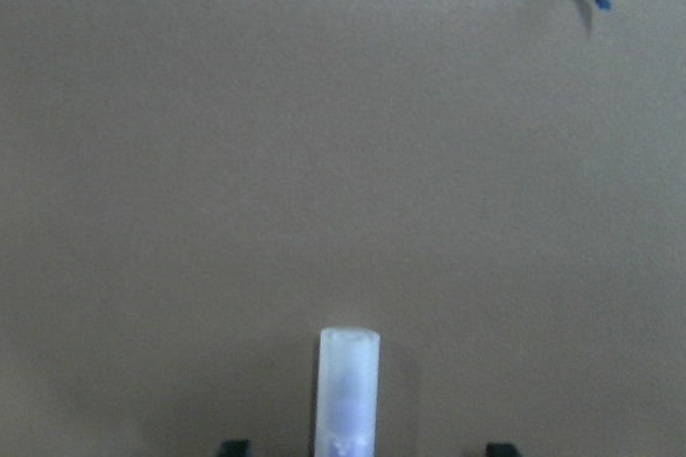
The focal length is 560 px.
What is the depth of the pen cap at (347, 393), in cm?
15.1
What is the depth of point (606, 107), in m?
0.158
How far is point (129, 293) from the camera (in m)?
0.155
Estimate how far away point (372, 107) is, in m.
0.157
